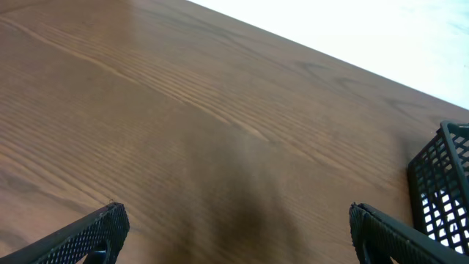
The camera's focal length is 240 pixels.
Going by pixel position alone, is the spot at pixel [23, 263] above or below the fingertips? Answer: below
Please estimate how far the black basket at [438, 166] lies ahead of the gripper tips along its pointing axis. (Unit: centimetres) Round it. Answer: 19 centimetres
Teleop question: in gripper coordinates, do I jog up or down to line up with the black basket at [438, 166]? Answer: down
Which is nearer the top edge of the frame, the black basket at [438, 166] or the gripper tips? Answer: the black basket at [438, 166]
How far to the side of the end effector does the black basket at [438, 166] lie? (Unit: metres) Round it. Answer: right: 0.26 metres
